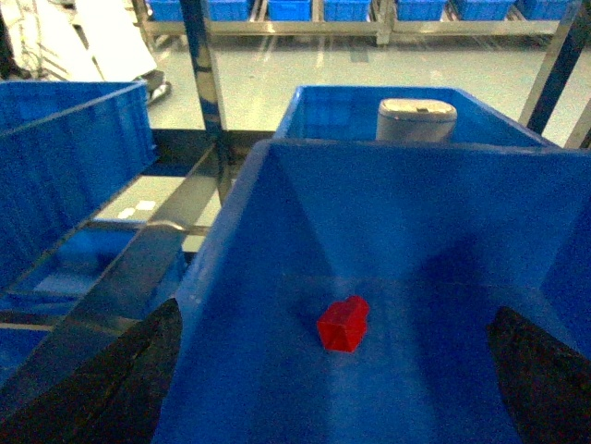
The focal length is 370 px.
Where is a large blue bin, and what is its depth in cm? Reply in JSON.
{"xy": [337, 113], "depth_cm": 76.1}
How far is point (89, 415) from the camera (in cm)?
6.2
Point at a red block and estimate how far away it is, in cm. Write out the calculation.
Pixel: (342, 324)
Endpoints: (338, 351), (345, 301)
Apparent span = √((345 - 338)² + (351 - 301)²) = 50 px
Actual span ≈ 4.9 cm
Distance = focal length · actual span / apparent span = 370 · 4.9 / 50 = 36.3 cm
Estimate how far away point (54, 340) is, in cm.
32.4
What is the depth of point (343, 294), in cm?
42.5
